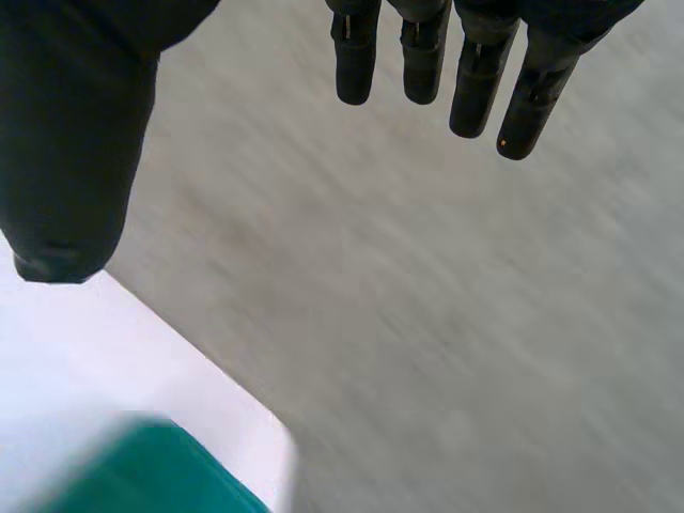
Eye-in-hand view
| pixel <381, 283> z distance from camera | 57 cm |
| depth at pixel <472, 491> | 63 cm |
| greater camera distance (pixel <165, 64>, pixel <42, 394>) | Pixel <165, 64> |
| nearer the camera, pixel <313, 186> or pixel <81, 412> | Pixel <81, 412> |
